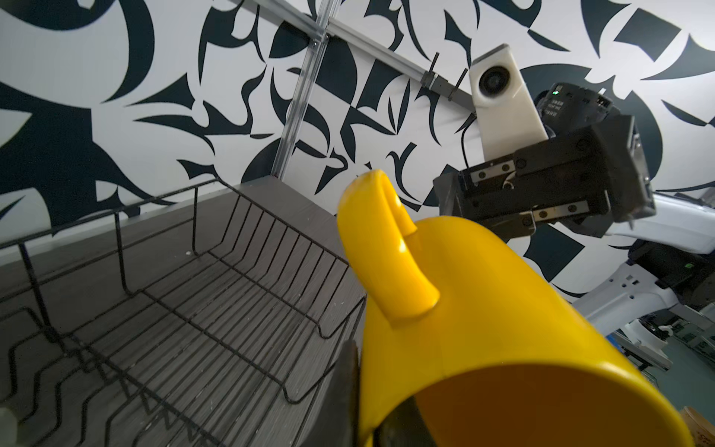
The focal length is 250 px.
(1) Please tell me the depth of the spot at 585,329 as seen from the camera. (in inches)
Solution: Approx. 2.1 inches.
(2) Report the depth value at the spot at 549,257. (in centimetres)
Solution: Approx. 73.4 centimetres.
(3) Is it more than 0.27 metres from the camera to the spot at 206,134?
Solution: Yes.
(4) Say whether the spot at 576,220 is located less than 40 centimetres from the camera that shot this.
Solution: Yes.
